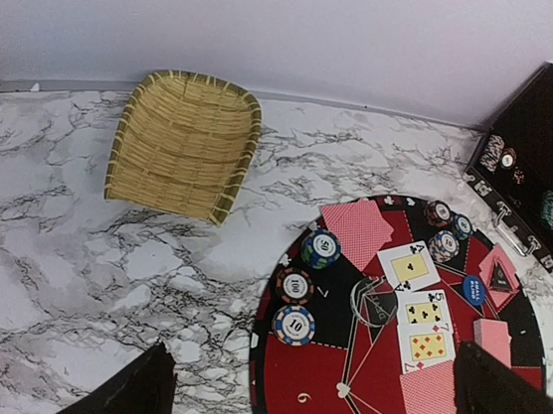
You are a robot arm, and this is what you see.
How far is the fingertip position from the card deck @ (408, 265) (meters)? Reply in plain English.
Straight-line range from the fingertips to the card deck @ (408, 265): 0.355 meters.
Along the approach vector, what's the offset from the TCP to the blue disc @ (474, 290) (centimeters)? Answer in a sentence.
Looking down the gripper's axis, the fingertips are behind the blue disc @ (474, 290) by 27.7 centimeters.
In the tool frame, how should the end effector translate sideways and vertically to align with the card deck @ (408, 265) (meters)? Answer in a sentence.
The alignment correction needed for the card deck @ (408, 265) in the gripper frame is 0.128 meters to the right and 0.176 meters down.
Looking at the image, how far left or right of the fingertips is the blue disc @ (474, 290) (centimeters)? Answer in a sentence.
Measured left/right from the fingertips, the blue disc @ (474, 290) sits 24.0 centimeters to the right.
